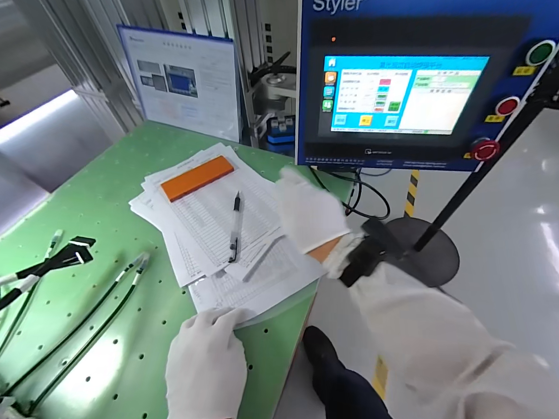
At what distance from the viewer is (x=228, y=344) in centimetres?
32.4

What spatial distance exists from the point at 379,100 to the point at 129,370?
1.805 ft

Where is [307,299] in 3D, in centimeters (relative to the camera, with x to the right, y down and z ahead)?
(4.5, 14.4, 39.6)

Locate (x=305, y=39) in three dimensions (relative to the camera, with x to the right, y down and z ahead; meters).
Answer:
(0.036, -0.235, 0.346)

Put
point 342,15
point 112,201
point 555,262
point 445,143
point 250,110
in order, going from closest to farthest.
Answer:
point 342,15
point 445,143
point 112,201
point 250,110
point 555,262

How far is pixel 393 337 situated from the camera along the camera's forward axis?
0.307 meters

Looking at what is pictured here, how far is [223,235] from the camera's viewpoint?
466 mm

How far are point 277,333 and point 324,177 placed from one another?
325 mm

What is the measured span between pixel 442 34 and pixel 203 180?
0.478 meters

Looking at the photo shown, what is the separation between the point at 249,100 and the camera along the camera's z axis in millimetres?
608

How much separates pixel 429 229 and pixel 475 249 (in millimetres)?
1258

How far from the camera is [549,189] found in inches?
60.63

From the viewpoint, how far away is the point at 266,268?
1.419 ft

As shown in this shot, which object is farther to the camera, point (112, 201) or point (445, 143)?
point (112, 201)

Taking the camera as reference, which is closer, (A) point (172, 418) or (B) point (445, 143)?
(A) point (172, 418)

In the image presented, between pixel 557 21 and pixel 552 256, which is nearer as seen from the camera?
pixel 557 21

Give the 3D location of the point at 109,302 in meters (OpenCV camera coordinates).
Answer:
(-0.281, 0.154, 0.414)

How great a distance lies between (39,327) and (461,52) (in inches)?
29.52

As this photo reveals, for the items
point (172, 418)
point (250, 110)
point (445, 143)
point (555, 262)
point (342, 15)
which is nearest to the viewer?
point (172, 418)

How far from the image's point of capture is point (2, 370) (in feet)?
1.202

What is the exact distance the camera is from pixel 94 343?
1.246ft

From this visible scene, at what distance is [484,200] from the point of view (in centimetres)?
185.8

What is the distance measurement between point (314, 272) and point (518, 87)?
0.405 meters
